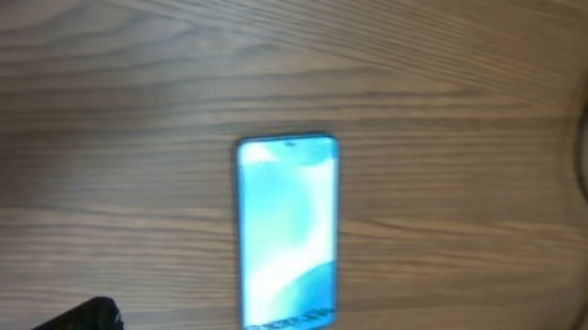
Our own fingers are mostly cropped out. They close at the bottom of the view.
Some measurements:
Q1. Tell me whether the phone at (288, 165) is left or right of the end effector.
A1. left

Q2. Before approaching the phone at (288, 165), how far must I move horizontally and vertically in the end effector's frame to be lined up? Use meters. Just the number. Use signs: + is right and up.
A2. [-0.054, -0.090]

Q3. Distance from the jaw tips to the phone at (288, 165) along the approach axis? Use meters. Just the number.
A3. 0.241

